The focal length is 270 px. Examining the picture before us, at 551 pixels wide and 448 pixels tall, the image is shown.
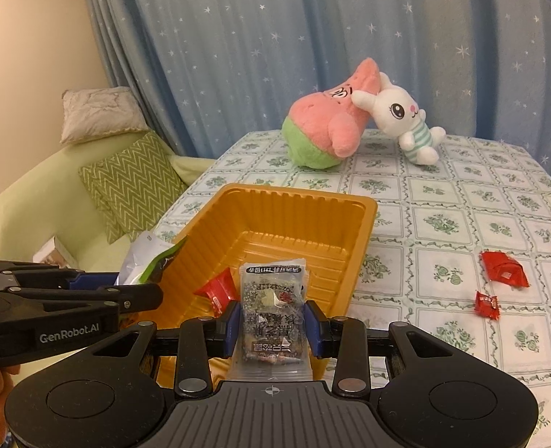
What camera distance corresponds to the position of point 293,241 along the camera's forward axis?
362mm

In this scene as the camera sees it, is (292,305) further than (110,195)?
No

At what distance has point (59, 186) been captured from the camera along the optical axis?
88.6 centimetres

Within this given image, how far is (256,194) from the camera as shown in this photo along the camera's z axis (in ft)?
1.186

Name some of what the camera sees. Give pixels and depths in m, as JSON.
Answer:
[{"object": "red candy", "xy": [218, 294], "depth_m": 0.272}]

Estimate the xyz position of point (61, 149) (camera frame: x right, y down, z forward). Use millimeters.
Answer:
(-1037, -386, 983)

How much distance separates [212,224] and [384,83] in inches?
15.99

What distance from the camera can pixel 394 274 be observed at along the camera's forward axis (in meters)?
0.288

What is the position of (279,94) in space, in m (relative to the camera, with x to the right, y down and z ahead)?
(0.014, -0.437, 0.846)

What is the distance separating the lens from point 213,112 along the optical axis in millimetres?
1099

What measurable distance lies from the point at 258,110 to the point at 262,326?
3.049ft

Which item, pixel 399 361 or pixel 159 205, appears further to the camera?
pixel 159 205

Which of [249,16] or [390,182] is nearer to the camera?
[390,182]

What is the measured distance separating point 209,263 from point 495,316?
349 mm

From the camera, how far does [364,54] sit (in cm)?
61.6

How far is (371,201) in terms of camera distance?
0.298 m

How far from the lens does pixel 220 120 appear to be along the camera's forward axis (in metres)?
1.107

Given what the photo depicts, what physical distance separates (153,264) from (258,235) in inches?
8.27
